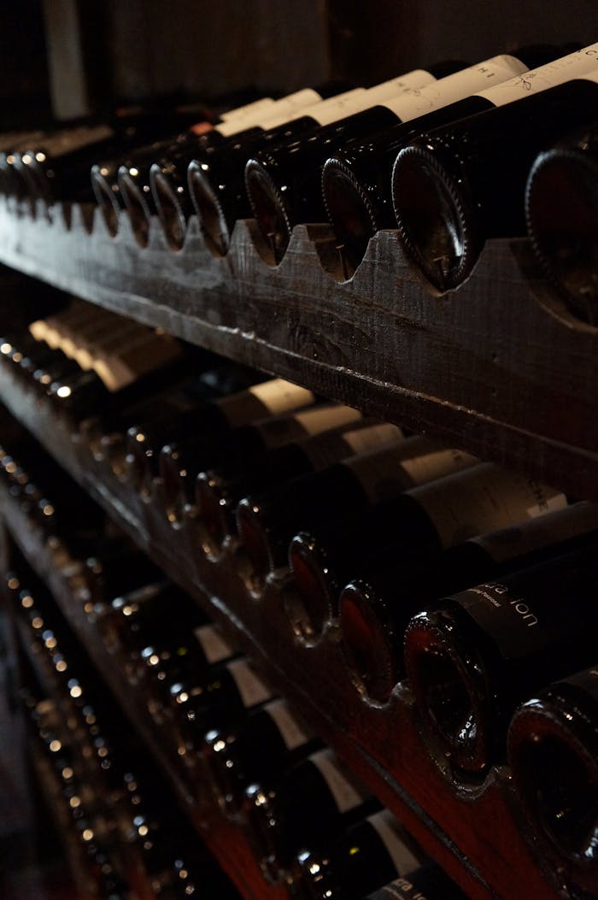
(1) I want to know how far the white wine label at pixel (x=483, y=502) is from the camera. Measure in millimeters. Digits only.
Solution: 916
